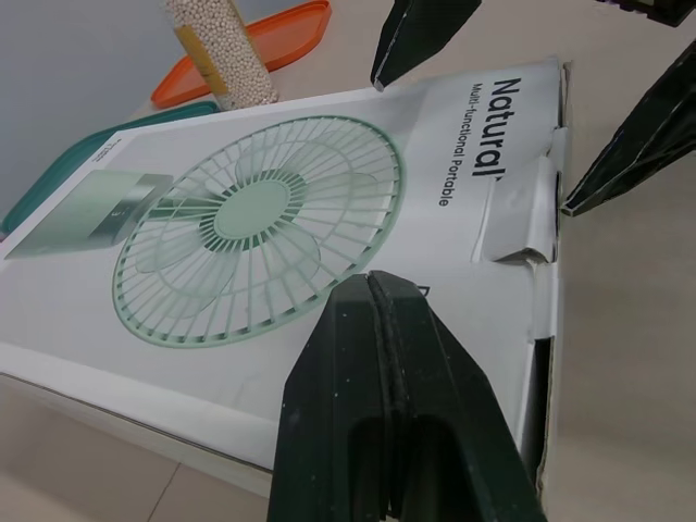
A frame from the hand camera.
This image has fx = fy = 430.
Q1. Give me the range from the camera to the spot at pixel (x=286, y=134). Answer in mm. Answer in a sentence.
A1. The spot at pixel (x=286, y=134) sits 183 mm from the camera.

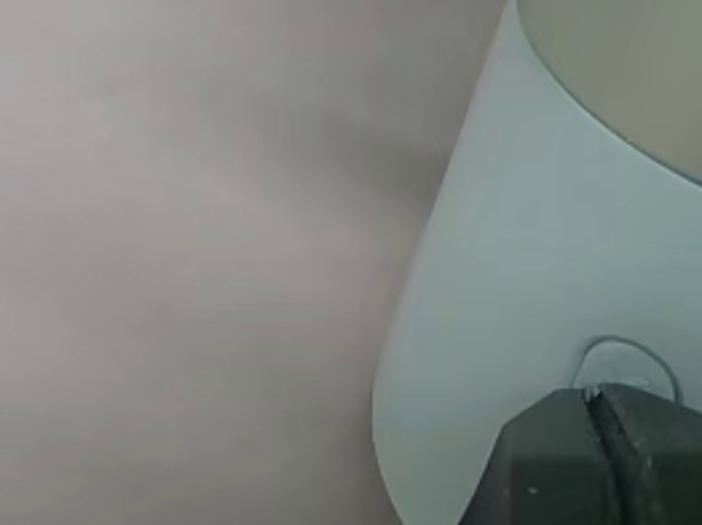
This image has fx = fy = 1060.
Q2. Give me the range from the camera to the spot at pixel (x=668, y=266). Answer in mm. Answer in a sentence.
A2. The spot at pixel (x=668, y=266) sits 93 mm from the camera.

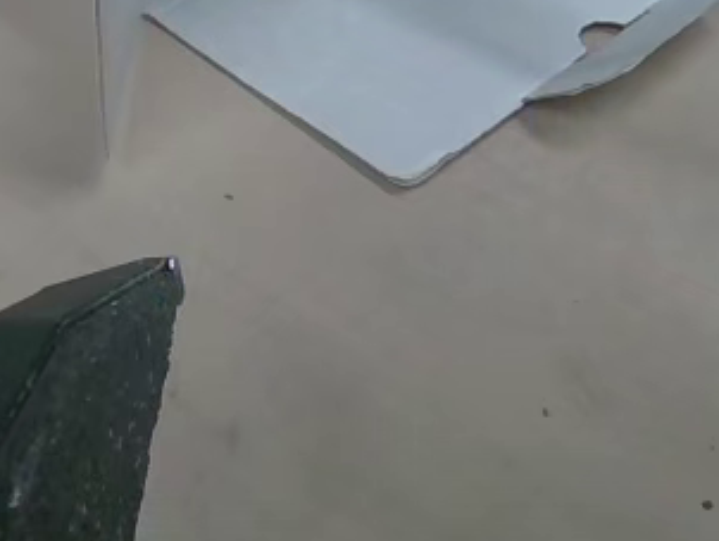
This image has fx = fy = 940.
Q3. Give me the range from the camera to the spot at pixel (x=444, y=337). Answer in mm. Answer in a sentence.
A3. The spot at pixel (x=444, y=337) sits 167 mm from the camera.

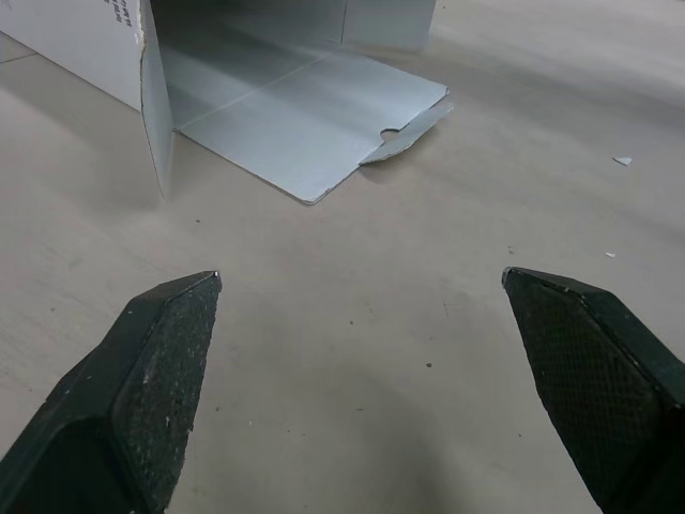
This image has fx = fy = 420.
Q4. Give me the range from the camera to the spot at pixel (x=69, y=347). Answer in mm. Answer in a sentence.
A4. The spot at pixel (x=69, y=347) sits 125 mm from the camera.

